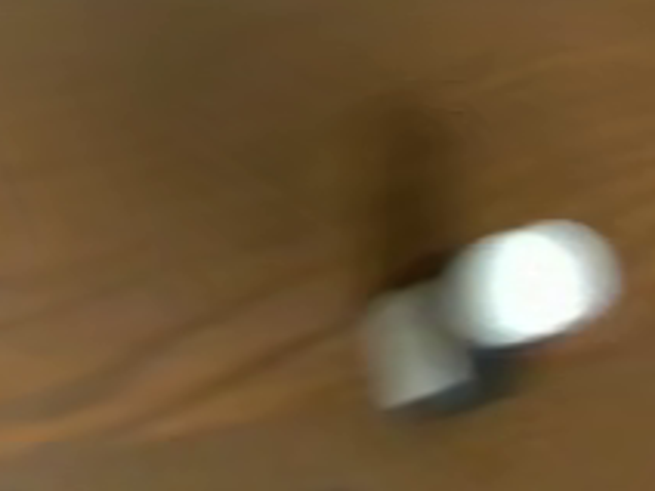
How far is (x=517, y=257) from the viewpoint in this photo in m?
0.29

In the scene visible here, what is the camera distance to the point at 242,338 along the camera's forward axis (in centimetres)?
38.2

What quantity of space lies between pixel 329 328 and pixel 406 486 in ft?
0.21

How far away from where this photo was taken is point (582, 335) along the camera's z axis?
16.24 inches

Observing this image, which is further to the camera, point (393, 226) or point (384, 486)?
point (393, 226)

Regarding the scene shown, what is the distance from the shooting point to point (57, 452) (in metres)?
0.35

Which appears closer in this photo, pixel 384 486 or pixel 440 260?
pixel 384 486

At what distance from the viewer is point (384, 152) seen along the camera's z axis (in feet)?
1.38

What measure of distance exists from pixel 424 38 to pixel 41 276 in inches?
7.57

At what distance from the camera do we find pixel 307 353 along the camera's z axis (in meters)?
0.39

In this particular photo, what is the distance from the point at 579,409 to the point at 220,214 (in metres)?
0.15

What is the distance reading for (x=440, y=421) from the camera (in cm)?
38.9

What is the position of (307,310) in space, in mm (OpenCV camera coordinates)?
(-9, 25, 391)

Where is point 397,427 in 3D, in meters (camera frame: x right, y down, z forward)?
(0.024, 0.067, 0.385)

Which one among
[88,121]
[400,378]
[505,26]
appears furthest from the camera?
[505,26]

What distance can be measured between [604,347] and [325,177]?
0.13 meters

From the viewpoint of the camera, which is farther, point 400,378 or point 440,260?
point 440,260

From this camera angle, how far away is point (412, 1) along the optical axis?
444 mm

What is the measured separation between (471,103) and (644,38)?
0.290ft

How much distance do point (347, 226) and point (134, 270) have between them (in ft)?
0.28

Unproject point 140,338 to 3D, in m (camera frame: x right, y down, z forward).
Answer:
(-0.071, 0.035, 0.374)

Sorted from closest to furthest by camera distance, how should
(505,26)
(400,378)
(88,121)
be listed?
(400,378) < (88,121) < (505,26)

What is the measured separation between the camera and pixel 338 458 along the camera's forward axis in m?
0.38
